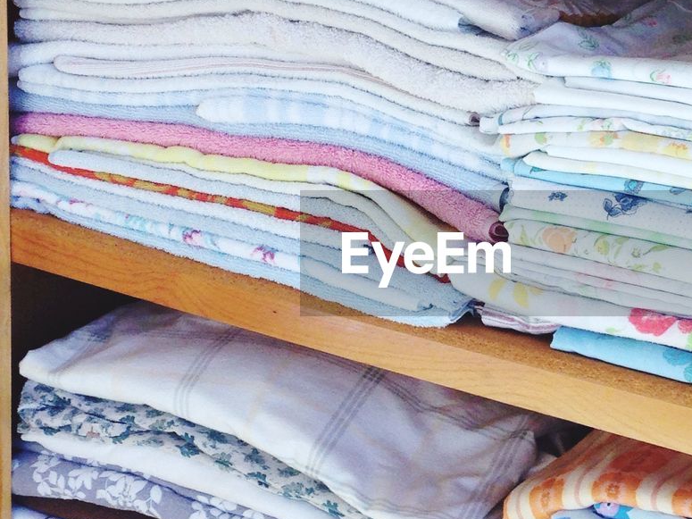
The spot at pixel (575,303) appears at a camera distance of 115.3 centimeters.
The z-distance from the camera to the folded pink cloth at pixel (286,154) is 125.6 centimeters.
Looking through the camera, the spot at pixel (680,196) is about 111.3 centimeters away.
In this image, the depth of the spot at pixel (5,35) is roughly 136.5 centimeters.
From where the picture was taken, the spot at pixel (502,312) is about 119.3 centimeters away.
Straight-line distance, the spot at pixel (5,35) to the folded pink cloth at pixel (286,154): 24.6 centimeters.
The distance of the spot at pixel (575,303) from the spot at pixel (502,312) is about 5.8 centimeters.
